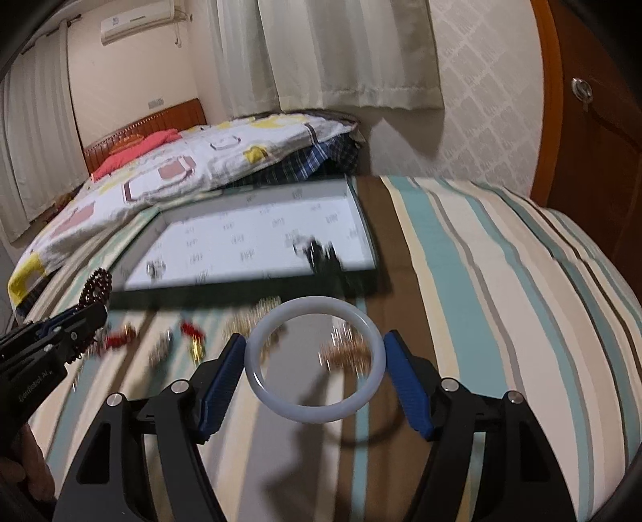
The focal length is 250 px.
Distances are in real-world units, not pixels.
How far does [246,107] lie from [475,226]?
4.748 feet

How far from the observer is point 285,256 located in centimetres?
26.7

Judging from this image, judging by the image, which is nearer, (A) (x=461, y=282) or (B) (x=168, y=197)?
(A) (x=461, y=282)

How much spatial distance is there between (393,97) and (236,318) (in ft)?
2.632

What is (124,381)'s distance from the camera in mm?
162

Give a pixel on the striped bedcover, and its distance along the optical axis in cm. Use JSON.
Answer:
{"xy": [501, 301], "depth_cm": 18.0}

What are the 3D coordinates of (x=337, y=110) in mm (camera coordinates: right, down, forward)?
(106, -728, 906)

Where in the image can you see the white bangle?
(314, 361)

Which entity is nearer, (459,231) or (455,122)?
(459,231)

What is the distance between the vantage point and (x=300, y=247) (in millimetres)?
275

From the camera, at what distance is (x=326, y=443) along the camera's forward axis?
0.125 metres

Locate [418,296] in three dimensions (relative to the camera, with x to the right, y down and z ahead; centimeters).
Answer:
(9.2, 1.8, 20.1)

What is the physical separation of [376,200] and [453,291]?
0.192 m

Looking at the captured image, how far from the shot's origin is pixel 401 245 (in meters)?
0.256

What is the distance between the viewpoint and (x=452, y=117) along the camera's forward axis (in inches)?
22.56

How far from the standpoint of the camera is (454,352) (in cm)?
15.6

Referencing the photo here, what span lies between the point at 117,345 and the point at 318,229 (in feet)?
0.893

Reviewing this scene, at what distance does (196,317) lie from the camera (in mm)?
215

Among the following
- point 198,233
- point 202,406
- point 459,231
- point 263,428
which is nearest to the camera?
point 202,406
